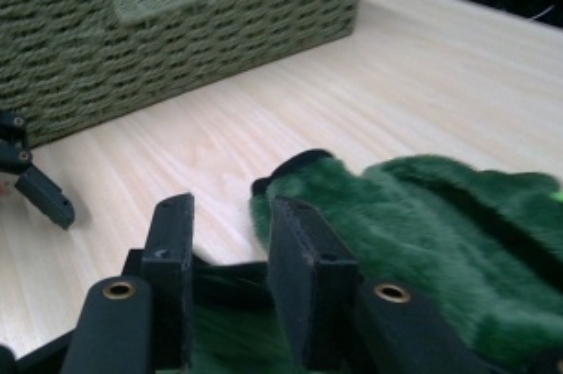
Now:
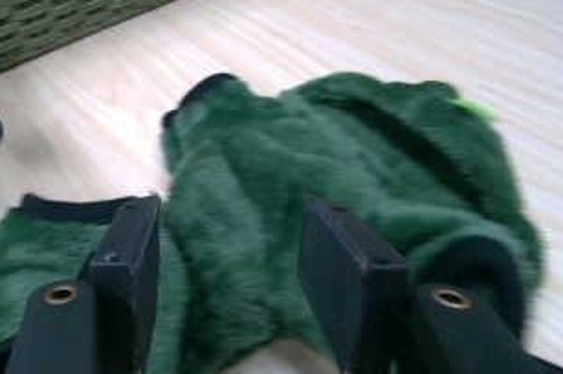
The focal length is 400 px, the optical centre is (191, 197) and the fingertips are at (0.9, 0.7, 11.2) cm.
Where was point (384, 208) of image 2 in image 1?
[500, 311]
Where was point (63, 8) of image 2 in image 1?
[152, 73]
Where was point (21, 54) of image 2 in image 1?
[109, 112]
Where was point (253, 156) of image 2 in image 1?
[356, 243]
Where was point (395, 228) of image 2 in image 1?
[515, 336]
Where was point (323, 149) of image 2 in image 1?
[426, 238]
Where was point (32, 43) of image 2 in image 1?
[120, 103]
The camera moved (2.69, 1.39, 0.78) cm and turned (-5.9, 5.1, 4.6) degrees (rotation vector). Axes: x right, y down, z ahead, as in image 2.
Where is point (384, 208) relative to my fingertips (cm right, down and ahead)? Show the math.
Same point in image 1: (500, 311)
Lens distortion: small
Without the rotation = (500, 311) rotated by (5.9, -5.1, -4.6) degrees = (447, 241)
Disparity in x = 447 - 384 = 63 px
Pixels from centre = 447 - 191 = 256 px
Depth = (focal length * move right - pixels from centre * move ahead) / disparity = (400 * 2.69 - 256 * 0.78) / 63 = (1076 - 199.68) / 63 = 876.32 / 63 = 13.9 cm
Right of the camera = (x - centre x) * depth / focal length = (384 - 191) * 13.9 / 400 = 6.7 cm
Down from the camera = (y - centre y) * depth / focal length = (208 - 197) * 13.9 / 400 = 0.4 cm
From the fingertips = (right, down, depth) - fingertips = (6.7, 0.4, 13.9) - (0.9, 0.7, 11.2) = (5.8, -0.3, 2.7) cm
Between the fingers? no
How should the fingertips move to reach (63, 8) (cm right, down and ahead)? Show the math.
Same point in image 1: (152, 73)
Lens distortion: small
Without the rotation = (152, 73) rotated by (5.9, -5.1, -4.6) degrees = (101, 29)
Disparity in x = 101 - 63 = 38 px
Pixels from centre = 101 - 191 = -90 px
Depth = (focal length * move right - pixels from centre * move ahead) / disparity = (400 * 2.69 - (-90) * 0.78) / 38 = (1076 - (-70.2)) / 38 = 1146.2 / 38 = 30.2 cm
Right of the camera ~ -9.8 cm
Down from the camera ~ -14.5 cm
From the fingertips = (right, down, depth) - fingertips = (-9.8, -14.5, 30.2) - (0.9, 0.7, 11.2) = (-10.7, -15.2, 19.0) cm
Between the fingers? no
